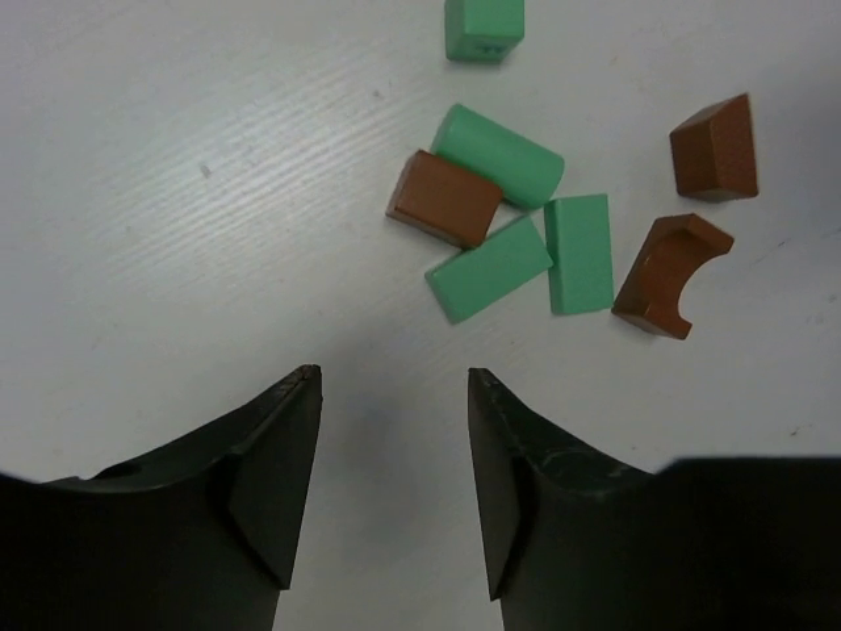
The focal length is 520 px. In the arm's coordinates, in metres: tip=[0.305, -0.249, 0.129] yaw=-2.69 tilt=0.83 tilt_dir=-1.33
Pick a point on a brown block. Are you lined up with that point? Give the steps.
Brown block: at (444, 197)
Going straight down, the gripper lands at: (350, 336)
Offset right in the image ≈ 0.039 m
Offset up in the image ≈ 0.065 m
Image right, in the arm's axes = (cos(yaw), sin(yaw)) = (cos(-2.69), sin(-2.69)) = (-0.900, -0.436)
Image up, in the arm's axes = (-sin(yaw), cos(yaw)) = (0.436, -0.900)
Move = offset right * image right + offset up * image up = 0.039 * (-0.900, -0.436) + 0.065 * (0.436, -0.900) = (-0.007, -0.076) m
New position = tip + move = (0.305, -0.249) + (-0.007, -0.076) = (0.298, -0.325) m
Distance to move = sqrt((-0.007)^2 + (-0.076)^2) = 0.076 m
Lined up (within 0.02 m)? 0.076 >= 0.02, so no
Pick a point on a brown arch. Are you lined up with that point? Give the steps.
Brown arch: at (670, 274)
Going straight down, the gripper lands at: (350, 336)
Offset right in the image ≈ 0.170 m
Offset up in the image ≈ 0.033 m
Image right, in the arm's axes = (cos(yaw), sin(yaw)) = (cos(-2.69), sin(-2.69)) = (-0.900, -0.436)
Image up, in the arm's axes = (-sin(yaw), cos(yaw)) = (0.436, -0.900)
Move = offset right * image right + offset up * image up = 0.170 * (-0.900, -0.436) + 0.033 * (0.436, -0.900) = (-0.139, -0.104) m
New position = tip + move = (0.305, -0.249) + (-0.139, -0.104) = (0.166, -0.353) m
Distance to move = sqrt((-0.139)^2 + (-0.104)^2) = 0.174 m
Lined up (within 0.02 m)? 0.174 >= 0.02, so no
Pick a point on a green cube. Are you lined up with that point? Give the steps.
Green cube: at (484, 26)
Going straight down, the gripper lands at: (350, 336)
Offset right in the image ≈ 0.056 m
Offset up in the image ≈ 0.141 m
Image right, in the arm's axes = (cos(yaw), sin(yaw)) = (cos(-2.69), sin(-2.69)) = (-0.900, -0.436)
Image up, in the arm's axes = (-sin(yaw), cos(yaw)) = (0.436, -0.900)
Move = offset right * image right + offset up * image up = 0.056 * (-0.900, -0.436) + 0.141 * (0.436, -0.900) = (0.011, -0.151) m
New position = tip + move = (0.305, -0.249) + (0.011, -0.151) = (0.316, -0.400) m
Distance to move = sqrt(0.011^2 + (-0.151)^2) = 0.151 m
Lined up (within 0.02 m)? 0.151 >= 0.02, so no
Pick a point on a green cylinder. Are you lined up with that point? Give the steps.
Green cylinder: at (500, 155)
Going straight down, the gripper lands at: (350, 336)
Offset right in the image ≈ 0.066 m
Offset up in the image ≈ 0.086 m
Image right, in the arm's axes = (cos(yaw), sin(yaw)) = (cos(-2.69), sin(-2.69)) = (-0.900, -0.436)
Image up, in the arm's axes = (-sin(yaw), cos(yaw)) = (0.436, -0.900)
Move = offset right * image right + offset up * image up = 0.066 * (-0.900, -0.436) + 0.086 * (0.436, -0.900) = (-0.022, -0.106) m
New position = tip + move = (0.305, -0.249) + (-0.022, -0.106) = (0.283, -0.355) m
Distance to move = sqrt((-0.022)^2 + (-0.106)^2) = 0.108 m
Lined up (within 0.02 m)? 0.108 >= 0.02, so no
